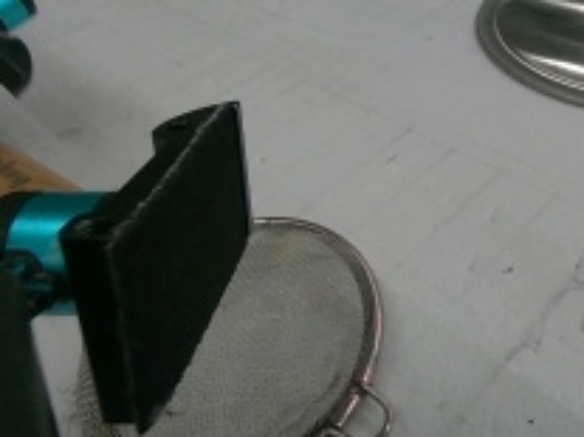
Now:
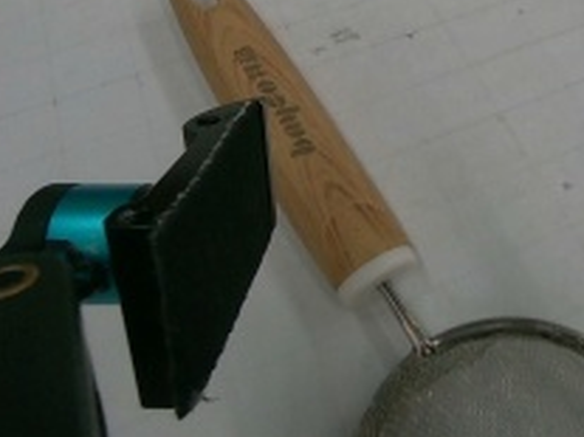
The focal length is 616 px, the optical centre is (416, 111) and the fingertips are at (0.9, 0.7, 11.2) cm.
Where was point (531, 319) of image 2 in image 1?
[279, 217]
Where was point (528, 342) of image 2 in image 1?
[281, 232]
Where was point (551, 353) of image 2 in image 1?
[296, 240]
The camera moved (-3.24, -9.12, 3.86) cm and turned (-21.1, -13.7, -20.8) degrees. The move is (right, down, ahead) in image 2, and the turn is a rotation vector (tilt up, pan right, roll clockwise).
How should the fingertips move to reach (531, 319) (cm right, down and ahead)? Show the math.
In image 1: (279, 217)
Lens distortion: small
Corrected for the turn = (279, 217) rotated by (21.1, 13.7, 20.8) degrees = (439, -37)
Disparity in y = -37 - 319 = -356 px
Pixels from centre = -37 - 111 = -148 px
Depth = (focal length · move down - pixels from centre · move ahead) / disparity = (616 · (-9.12) - (-148) · 3.86) / (-356) = (-5617.92 - (-571.28)) / (-356) = -5046.64 / (-356) = 14.2 cm
Right of the camera = (x - centre x) · depth / focal length = (531 - 416) · 14.2 / 616 = 2.7 cm
Down from the camera = (y - centre y) · depth / focal length = (319 - 111) · 14.2 / 616 = 4.8 cm
Offset = (right, down, depth) - fingertips = (2.7, 4.8, 14.2) - (0.9, 0.7, 11.2) = (1.8, 4.1, 3.0) cm
Between the fingers? no
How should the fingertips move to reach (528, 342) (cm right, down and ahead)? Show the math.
In image 1: (281, 232)
Lens distortion: small
Corrected for the turn = (281, 232) rotated by (21.1, 13.7, 20.8) degrees = (436, -22)
Disparity in y = -22 - 342 = -364 px
Pixels from centre = -22 - 111 = -133 px
Depth = (focal length · move down - pixels from centre · move ahead) / disparity = (616 · (-9.12) - (-133) · 3.86) / (-364) = (-5617.92 - (-513.38)) / (-364) = -5104.54 / (-364) = 14.0 cm
Right of the camera = (x - centre x) · depth / focal length = (528 - 416) · 14.0 / 616 = 2.5 cm
Down from the camera = (y - centre y) · depth / focal length = (342 - 111) · 14.0 / 616 = 5.2 cm
Offset = (right, down, depth) - fingertips = (2.5, 5.2, 14.0) - (0.9, 0.7, 11.2) = (1.6, 4.5, 2.8) cm
Between the fingers? no
